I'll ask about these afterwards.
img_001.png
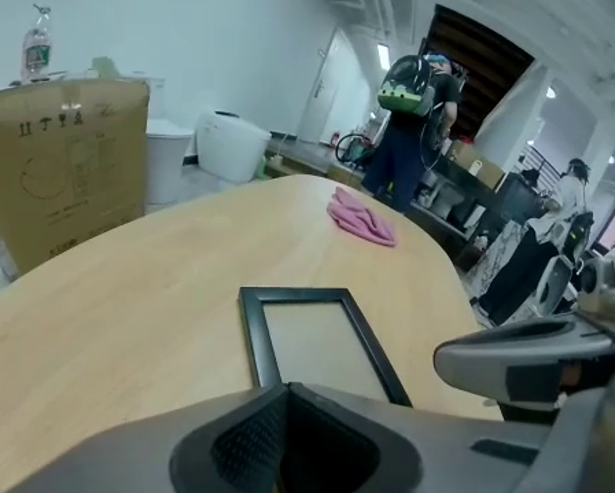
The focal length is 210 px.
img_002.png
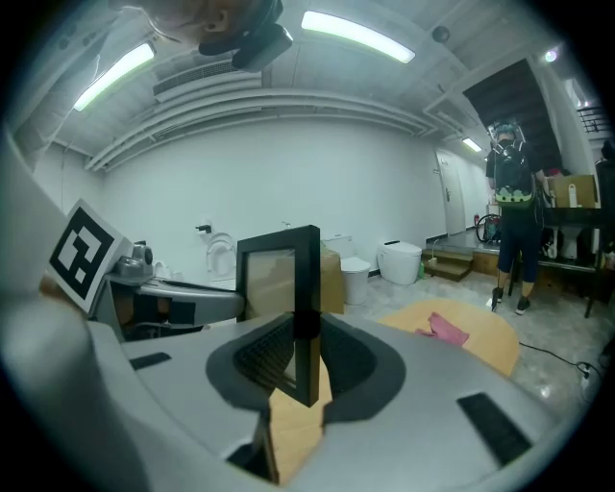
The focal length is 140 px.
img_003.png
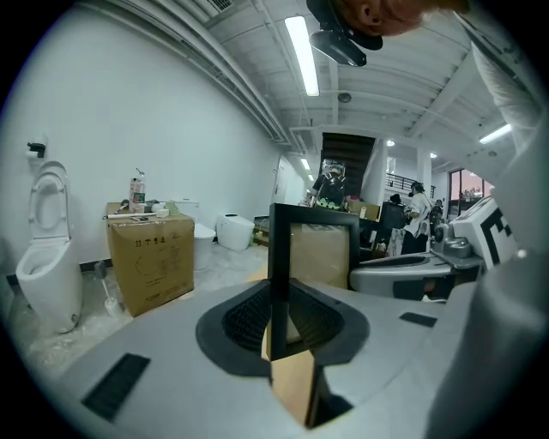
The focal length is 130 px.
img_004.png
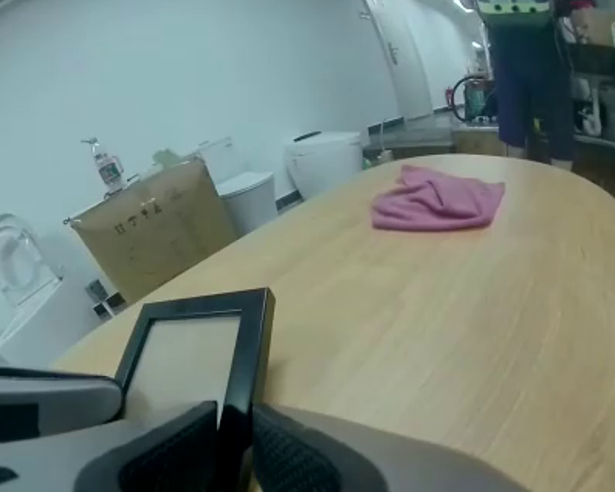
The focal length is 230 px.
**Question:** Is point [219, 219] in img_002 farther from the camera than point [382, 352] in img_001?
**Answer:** Yes

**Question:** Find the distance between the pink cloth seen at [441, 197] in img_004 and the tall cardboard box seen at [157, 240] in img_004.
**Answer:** About 822 mm

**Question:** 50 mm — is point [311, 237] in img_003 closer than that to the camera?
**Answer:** No

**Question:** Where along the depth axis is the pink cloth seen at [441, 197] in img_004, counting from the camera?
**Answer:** About 282 mm

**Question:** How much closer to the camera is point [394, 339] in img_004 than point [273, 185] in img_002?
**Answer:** 1490 mm

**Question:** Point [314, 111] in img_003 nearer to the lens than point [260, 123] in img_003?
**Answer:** Yes

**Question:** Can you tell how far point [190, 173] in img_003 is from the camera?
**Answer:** About 1375 mm

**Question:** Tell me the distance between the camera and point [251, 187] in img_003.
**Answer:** About 2678 mm

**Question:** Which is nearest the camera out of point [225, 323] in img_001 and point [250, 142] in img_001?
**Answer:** Point [225, 323] in img_001

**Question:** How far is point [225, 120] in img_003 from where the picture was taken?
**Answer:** About 1617 mm

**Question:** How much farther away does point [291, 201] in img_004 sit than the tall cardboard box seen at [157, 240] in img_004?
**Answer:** About 1309 mm

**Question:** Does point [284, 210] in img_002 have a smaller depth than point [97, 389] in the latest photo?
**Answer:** No

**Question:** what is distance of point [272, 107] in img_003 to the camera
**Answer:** About 2093 mm

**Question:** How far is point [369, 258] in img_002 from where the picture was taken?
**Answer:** About 1936 mm

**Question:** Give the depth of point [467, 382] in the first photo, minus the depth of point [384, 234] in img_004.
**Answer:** -195 mm

